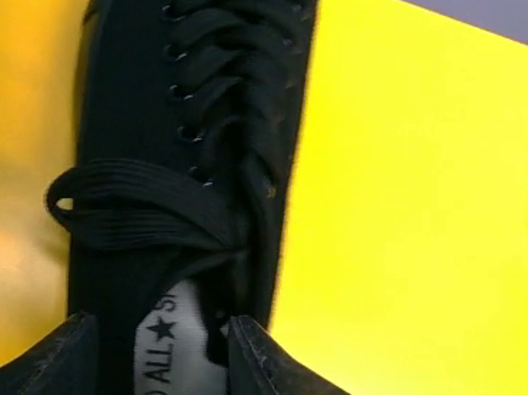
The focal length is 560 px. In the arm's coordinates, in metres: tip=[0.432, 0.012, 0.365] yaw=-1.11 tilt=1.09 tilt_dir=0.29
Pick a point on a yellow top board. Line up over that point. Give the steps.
Yellow top board: pixel (418, 294)
Going straight down, the gripper lands at: (147, 327)
Error right in the picture ~ 0.142 m
Error up in the picture ~ 0.020 m
Picture right, in the arm's axes = (cos(yaw), sin(yaw)) = (cos(-1.11), sin(-1.11)) = (0.445, -0.896)
Picture up, in the arm's axes = (-sin(yaw), cos(yaw)) = (0.896, 0.445)
Move = error right * picture right + error up * picture up = 0.142 * (0.445, -0.896) + 0.020 * (0.896, 0.445) = (0.081, -0.118) m
Target = tip + move = (0.432, 0.012) + (0.081, -0.118) = (0.513, -0.106) m
Length of the move = sqrt(0.081**2 + (-0.118)**2) = 0.143 m
Lined up before moving (within 0.02 m)? 0.143 >= 0.02, so no
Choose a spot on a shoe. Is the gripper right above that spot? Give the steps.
Shoe: pixel (200, 19)
Going straight down, the gripper lands at: (147, 327)
Error right in the picture ~ 0.016 m
Error up in the picture ~ 0.100 m
Picture right, in the arm's axes = (cos(yaw), sin(yaw)) = (cos(-1.11), sin(-1.11)) = (0.445, -0.896)
Picture up, in the arm's axes = (-sin(yaw), cos(yaw)) = (0.896, 0.445)
Move = error right * picture right + error up * picture up = 0.016 * (0.445, -0.896) + 0.100 * (0.896, 0.445) = (0.097, 0.030) m
Target = tip + move = (0.432, 0.012) + (0.097, 0.030) = (0.529, 0.042) m
Length of the move = sqrt(0.097**2 + 0.030**2) = 0.102 m
Lined up (within 0.02 m)? 0.102 >= 0.02, so no
